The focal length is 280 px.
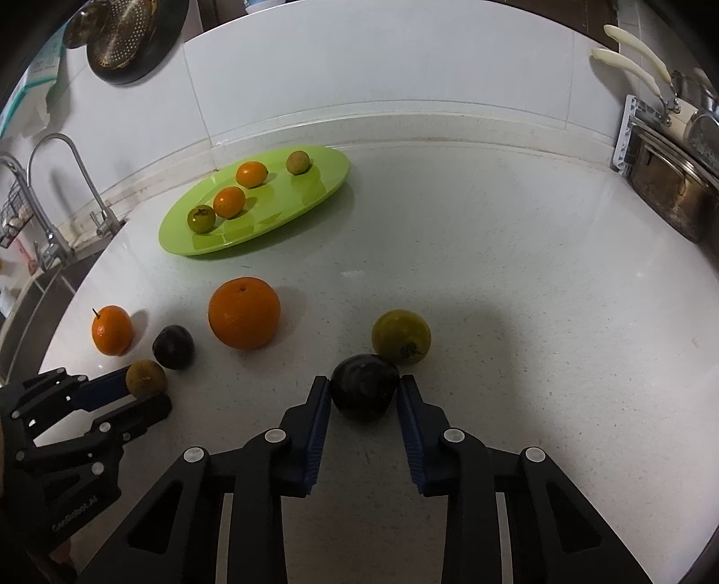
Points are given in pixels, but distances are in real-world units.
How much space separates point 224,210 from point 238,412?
190 mm

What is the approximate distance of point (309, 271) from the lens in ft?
0.613

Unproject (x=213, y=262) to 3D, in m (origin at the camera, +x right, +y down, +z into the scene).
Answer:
(-0.128, -0.039, 0.209)

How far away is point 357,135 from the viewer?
0.338 m

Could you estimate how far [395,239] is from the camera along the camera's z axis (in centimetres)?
19.9

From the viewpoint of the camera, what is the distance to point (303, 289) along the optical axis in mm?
176

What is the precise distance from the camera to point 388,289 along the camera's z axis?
0.555ft

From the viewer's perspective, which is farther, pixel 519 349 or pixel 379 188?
pixel 379 188

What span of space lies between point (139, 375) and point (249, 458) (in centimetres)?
11.3

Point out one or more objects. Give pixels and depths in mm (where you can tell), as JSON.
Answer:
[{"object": "yellow-green fruit", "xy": [401, 336], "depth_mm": 120}, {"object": "tap", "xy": [87, 177]}]

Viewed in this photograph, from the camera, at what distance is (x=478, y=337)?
142mm

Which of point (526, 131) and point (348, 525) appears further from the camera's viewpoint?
point (526, 131)

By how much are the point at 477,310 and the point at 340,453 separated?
0.108 m

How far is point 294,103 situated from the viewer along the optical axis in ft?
1.007

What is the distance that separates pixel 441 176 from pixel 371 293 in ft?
0.584

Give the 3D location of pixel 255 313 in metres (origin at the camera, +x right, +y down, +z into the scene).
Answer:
(-0.054, 0.002, 0.132)

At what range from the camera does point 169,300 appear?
187 millimetres

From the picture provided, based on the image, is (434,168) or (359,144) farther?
(359,144)
